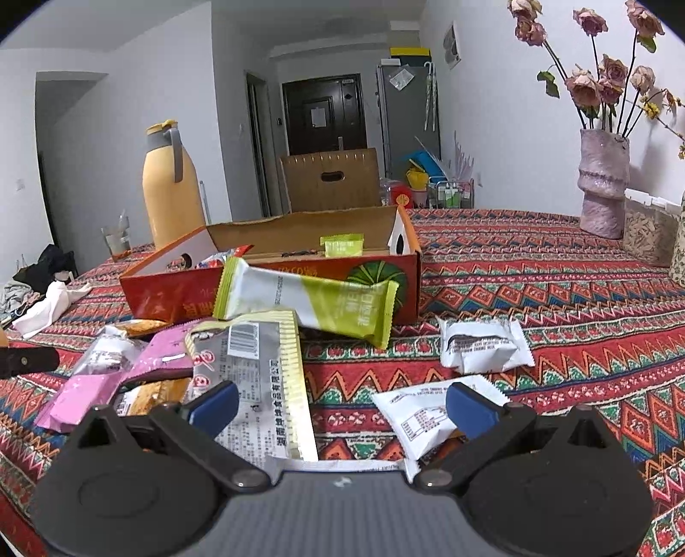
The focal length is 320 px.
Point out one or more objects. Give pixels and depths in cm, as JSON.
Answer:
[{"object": "box", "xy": [296, 268], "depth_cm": 26.9}]

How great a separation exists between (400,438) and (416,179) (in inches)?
102.33

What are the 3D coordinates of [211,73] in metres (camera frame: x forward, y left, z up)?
(2.072, 1.171, 2.100)

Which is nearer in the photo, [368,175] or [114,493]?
[114,493]

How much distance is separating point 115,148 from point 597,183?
12.347 ft

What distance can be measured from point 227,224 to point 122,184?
3216 millimetres

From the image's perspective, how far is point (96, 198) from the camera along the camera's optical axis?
2.633 metres

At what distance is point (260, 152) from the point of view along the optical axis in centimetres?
342.4

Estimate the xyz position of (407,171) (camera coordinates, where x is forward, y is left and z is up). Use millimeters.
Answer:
(2787, -610, 1306)

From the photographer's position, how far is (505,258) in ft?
1.375

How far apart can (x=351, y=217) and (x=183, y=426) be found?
16.74 inches

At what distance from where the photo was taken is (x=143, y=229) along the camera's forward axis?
110.81 inches

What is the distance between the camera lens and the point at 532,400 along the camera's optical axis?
184 millimetres

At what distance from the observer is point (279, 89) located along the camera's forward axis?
3886 millimetres

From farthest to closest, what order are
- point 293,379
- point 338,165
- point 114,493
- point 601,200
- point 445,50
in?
point 445,50 → point 338,165 → point 601,200 → point 293,379 → point 114,493

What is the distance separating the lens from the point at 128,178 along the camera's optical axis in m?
2.544

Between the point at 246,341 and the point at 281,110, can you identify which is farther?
the point at 281,110

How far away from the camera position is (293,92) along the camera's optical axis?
3.958 m
